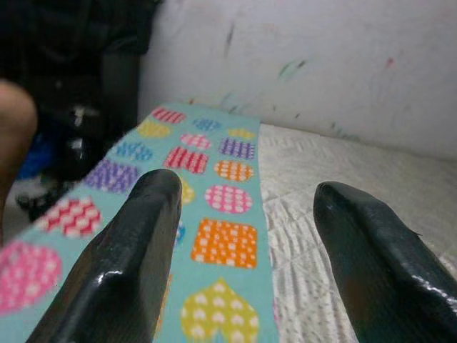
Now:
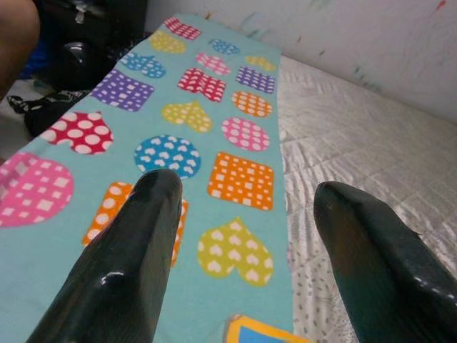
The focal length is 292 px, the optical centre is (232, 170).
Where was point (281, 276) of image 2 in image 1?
[268, 333]
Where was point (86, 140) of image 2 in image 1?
[76, 224]
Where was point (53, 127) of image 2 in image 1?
[46, 216]
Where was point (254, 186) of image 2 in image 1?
[238, 247]
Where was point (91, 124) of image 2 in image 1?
[81, 209]
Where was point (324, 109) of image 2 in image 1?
[305, 165]
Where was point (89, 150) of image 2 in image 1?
[78, 233]
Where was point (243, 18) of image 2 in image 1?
[222, 98]
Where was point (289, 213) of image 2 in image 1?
[274, 268]
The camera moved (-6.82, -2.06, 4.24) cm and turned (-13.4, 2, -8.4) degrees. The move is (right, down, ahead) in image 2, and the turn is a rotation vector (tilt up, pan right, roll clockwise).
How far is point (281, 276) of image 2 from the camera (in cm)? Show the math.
In image 1: (268, 333)
Lens distortion: small
With the camera's turn undone = (268, 333) rotated by (13.4, -2, 8.4) degrees = (238, 255)
Parallax in x = 238 - 281 = -43 px
Pixels from centre = 238 - 232 = 6 px
Depth = (focal length · move right - pixels from centre · move ahead) / parallax = (292 · (-6.82) - 6 · 4.24) / (-43) = (-1991.44 - 25.44) / (-43) = -2016.88 / (-43) = 46.9 cm
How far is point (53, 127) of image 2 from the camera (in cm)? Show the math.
In image 1: (46, 216)
Lens distortion: small
With the camera's turn undone = (46, 216) rotated by (13.4, -2, 8.4) degrees = (31, 119)
Parallax in x = 31 - 53 = -22 px
Pixels from centre = 31 - 232 = -201 px
Depth = (focal length · move right - pixels from centre · move ahead) / parallax = (292 · (-6.82) - (-201) · 4.24) / (-22) = (-1991.44 - (-852.24)) / (-22) = -1139.2 / (-22) = 51.8 cm
